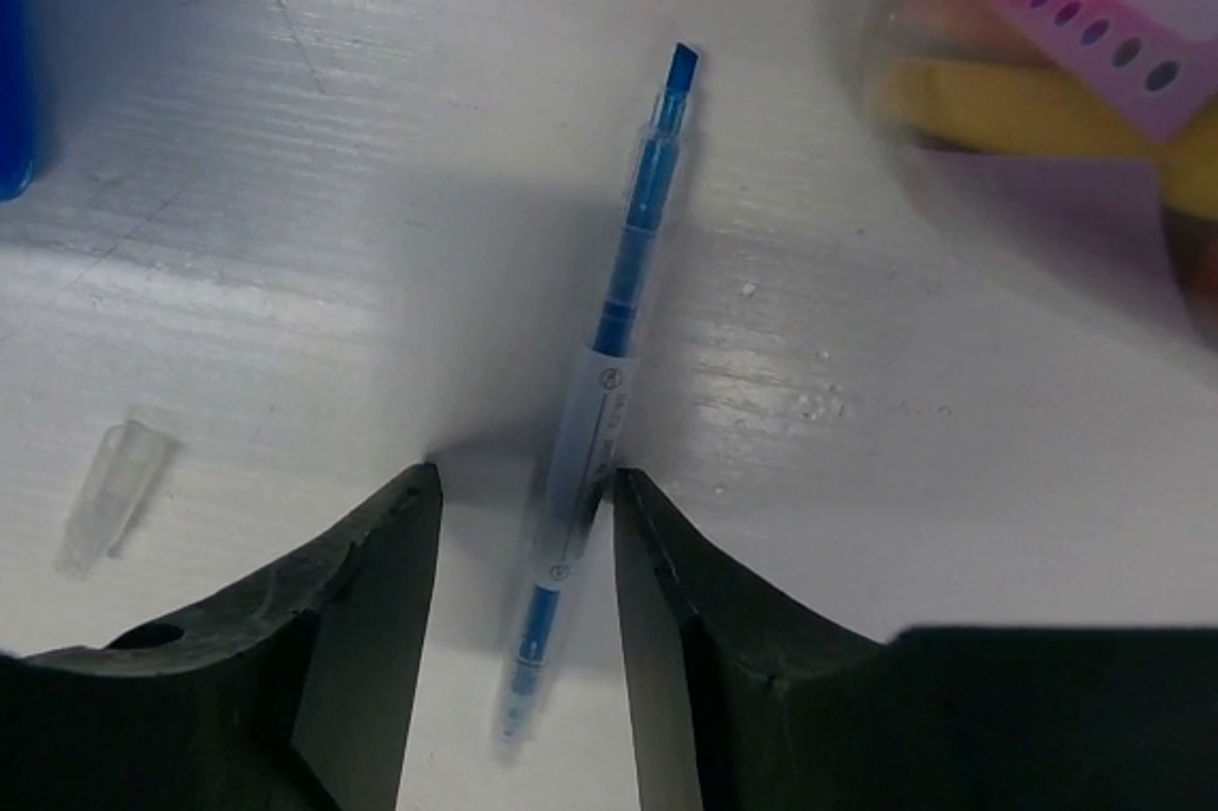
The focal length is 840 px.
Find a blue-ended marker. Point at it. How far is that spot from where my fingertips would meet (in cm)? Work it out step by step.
Where the fingertips would meet: pixel (522, 486), depth ≈ 14.9 cm
Blue-ended marker: pixel (601, 390), depth ≈ 14.0 cm
Ahead = object depth - fingertip depth = 14.0 - 14.9 = -0.9 cm
Right of the fingertips ≈ 1.4 cm
Down from the fingertips ≈ -1.7 cm
Distance = √(ahead² + right² + down²) = √((-0.9)² + 1.4² + (-1.7)²) = 2.4 cm
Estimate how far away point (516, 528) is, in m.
0.156
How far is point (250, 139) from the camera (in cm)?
12.2
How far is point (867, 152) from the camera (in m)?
0.122
